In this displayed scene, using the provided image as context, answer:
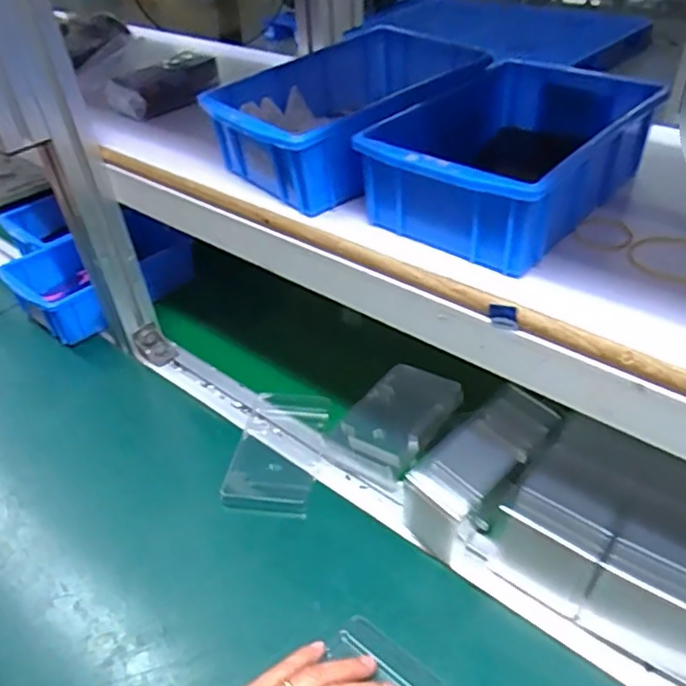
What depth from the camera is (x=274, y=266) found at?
1.602 feet

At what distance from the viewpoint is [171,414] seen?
615 mm

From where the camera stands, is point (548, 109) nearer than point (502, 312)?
No

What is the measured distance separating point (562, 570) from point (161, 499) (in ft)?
1.098

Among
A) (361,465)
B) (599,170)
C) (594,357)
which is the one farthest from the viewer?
(361,465)

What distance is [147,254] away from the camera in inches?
28.95

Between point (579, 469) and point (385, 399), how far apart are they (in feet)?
0.672

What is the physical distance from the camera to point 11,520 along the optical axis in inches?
21.14

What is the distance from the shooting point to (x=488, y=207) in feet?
1.151

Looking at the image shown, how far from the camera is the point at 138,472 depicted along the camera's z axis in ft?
1.861

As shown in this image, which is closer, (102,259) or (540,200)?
(540,200)

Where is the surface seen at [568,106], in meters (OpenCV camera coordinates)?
(0.177, -0.185, 0.480)

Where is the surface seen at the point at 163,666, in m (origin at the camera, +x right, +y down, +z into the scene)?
(-0.128, 0.230, 0.437)

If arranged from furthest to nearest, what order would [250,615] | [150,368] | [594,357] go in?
1. [150,368]
2. [250,615]
3. [594,357]

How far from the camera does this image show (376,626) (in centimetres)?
44.2

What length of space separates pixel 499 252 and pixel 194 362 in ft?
1.367

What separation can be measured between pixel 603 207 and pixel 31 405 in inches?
22.63

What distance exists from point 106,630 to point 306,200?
352 mm

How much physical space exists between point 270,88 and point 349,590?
406 millimetres

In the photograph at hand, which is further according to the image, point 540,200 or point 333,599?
point 333,599

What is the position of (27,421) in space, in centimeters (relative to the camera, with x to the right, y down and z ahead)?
(-32.1, 8.0, 62.5)

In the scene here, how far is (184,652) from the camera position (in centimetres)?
44.3

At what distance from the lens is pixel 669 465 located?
0.434 m
